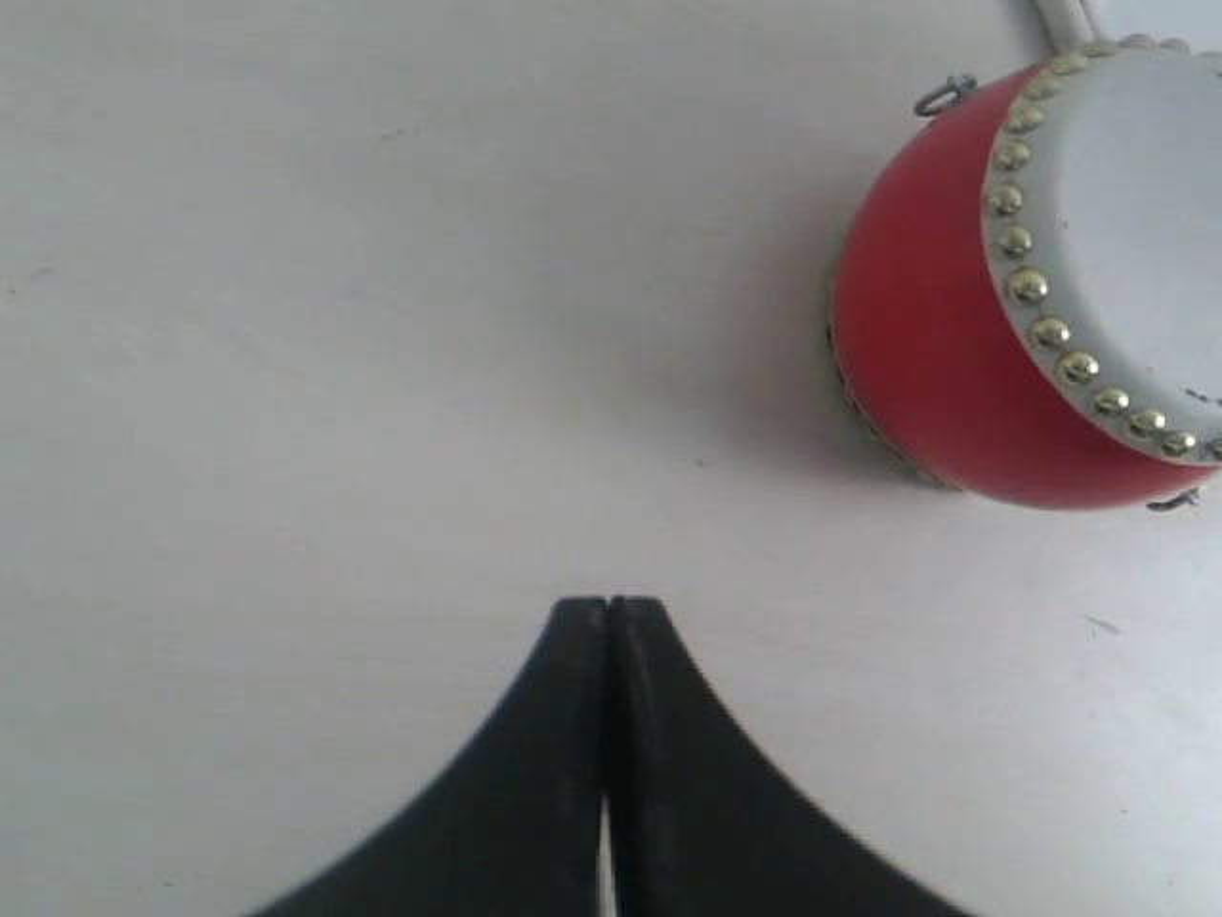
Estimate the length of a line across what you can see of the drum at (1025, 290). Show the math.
True size ≈ 12.6 cm
Edge pixels: (1025, 71), (1025, 503)
Size in pixels = 503 - 71 = 432 px
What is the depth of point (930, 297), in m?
0.268
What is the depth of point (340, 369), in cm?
29.1
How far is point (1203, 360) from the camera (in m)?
0.243
